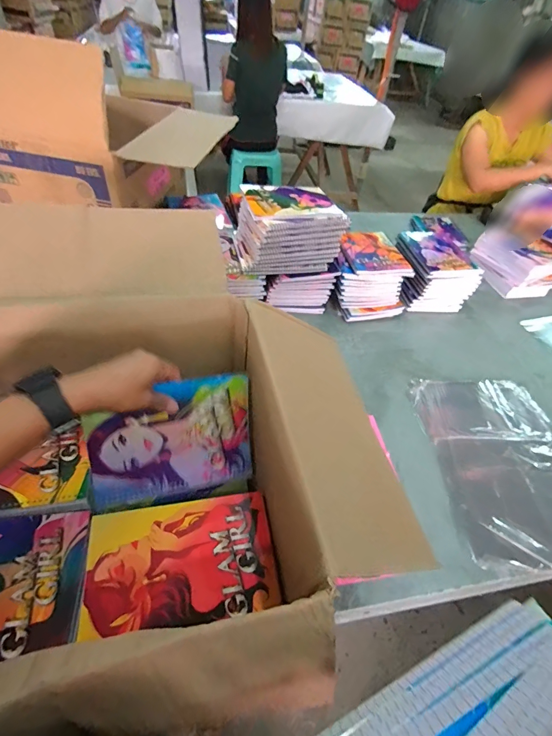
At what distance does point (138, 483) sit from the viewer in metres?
0.461

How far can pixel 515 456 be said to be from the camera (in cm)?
67.5

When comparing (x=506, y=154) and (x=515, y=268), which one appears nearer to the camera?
(x=515, y=268)

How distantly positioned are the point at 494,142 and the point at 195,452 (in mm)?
1572

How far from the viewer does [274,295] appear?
873 millimetres

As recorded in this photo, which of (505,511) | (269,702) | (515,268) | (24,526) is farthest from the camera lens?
(515,268)

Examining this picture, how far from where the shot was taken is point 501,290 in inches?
41.50

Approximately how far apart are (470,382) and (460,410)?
0.101m

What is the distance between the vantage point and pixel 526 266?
3.324 feet

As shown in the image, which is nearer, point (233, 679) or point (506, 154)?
point (233, 679)

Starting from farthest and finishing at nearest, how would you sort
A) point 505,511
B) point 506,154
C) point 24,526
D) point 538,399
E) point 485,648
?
point 506,154, point 538,399, point 505,511, point 24,526, point 485,648

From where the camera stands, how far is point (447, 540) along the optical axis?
1.839 ft

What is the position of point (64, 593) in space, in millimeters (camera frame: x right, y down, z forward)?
(-217, 231, 371)

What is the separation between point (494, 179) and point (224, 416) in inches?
55.73

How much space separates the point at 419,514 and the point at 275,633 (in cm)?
42.4

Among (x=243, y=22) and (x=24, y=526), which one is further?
(x=243, y=22)

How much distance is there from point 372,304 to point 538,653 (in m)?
0.772

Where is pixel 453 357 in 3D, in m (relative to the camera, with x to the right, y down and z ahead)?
(0.423, -0.024, 0.860)

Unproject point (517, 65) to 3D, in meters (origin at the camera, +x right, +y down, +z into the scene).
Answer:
(0.844, -1.057, 1.263)

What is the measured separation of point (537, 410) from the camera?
0.762 meters

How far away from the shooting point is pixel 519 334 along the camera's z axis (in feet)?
3.092

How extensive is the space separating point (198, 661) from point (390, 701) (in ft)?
0.407

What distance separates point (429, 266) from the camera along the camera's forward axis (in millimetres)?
916
